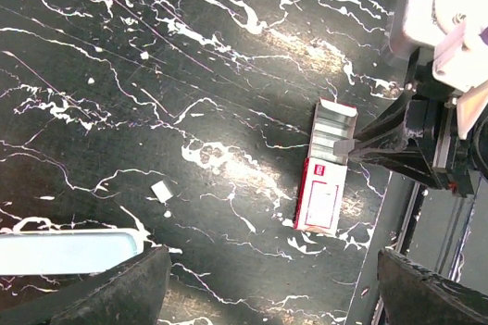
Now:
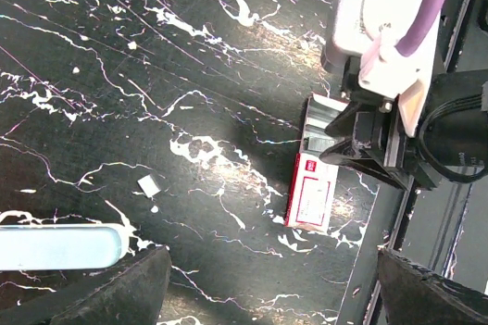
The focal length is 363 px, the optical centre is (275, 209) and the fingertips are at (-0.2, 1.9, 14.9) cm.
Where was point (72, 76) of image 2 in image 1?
[87, 86]
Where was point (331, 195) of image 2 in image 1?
[339, 198]
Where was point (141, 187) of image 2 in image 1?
[155, 192]
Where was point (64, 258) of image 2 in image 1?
[82, 263]
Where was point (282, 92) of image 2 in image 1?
[291, 97]
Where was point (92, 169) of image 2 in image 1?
[107, 176]
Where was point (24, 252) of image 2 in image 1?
[44, 257]
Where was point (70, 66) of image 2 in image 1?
[86, 77]
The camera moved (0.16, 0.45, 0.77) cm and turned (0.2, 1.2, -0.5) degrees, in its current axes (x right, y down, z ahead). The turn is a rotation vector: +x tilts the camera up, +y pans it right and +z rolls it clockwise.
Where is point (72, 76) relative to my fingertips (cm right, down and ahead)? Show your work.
In image 1: (87, 86)
Lens distortion: small
Without the rotation = (87, 86) rotated by (-0.2, -1.2, 0.5) degrees = (79, 84)
Parallax in y = 84 - 76 = 8 px, too small to triangulate
Depth ≈ 28.5 cm
Right of the camera ≈ -16.2 cm
Down from the camera ≈ -10.6 cm
From the fingertips = (right, down, depth) - fingertips = (-16.2, -10.6, 28.5) - (-0.2, 1.9, 14.9) = (-16.0, -12.5, 13.6) cm
Would the fingertips close on that exact spot? no
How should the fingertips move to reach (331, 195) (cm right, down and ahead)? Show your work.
In image 1: (339, 198)
Lens distortion: small
Without the rotation = (339, 198) rotated by (-0.2, -1.2, 0.5) degrees = (331, 200)
Parallax in y = 200 - 195 = 5 px, too small to triangulate
Depth ≈ 33.7 cm
Right of the camera = (x - centre x) × depth / focal length = (331 - 275) × 33.7 / 363 = 5.2 cm
Down from the camera = (y - centre y) × depth / focal length = (195 - 209) × 33.7 / 363 = -1.3 cm
From the fingertips = (right, down, depth) - fingertips = (5.2, -1.3, 33.7) - (-0.2, 1.9, 14.9) = (5.4, -3.2, 18.8) cm
Would the fingertips close on that exact spot? no
